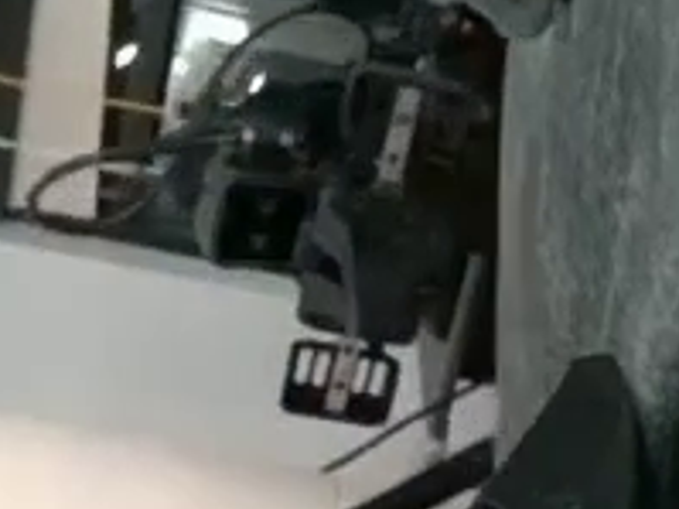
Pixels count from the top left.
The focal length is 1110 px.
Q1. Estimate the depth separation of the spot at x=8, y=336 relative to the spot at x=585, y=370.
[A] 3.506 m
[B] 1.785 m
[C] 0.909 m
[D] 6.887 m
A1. A

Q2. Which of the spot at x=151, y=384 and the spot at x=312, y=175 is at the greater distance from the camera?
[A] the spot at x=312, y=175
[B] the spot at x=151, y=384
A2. B

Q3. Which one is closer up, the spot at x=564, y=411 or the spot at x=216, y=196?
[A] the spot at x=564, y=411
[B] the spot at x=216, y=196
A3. A

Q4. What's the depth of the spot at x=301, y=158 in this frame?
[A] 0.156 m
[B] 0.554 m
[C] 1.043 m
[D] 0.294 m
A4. B

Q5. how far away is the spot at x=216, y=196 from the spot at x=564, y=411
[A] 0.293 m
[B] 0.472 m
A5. B

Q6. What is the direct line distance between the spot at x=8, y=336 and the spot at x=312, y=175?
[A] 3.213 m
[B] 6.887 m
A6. A

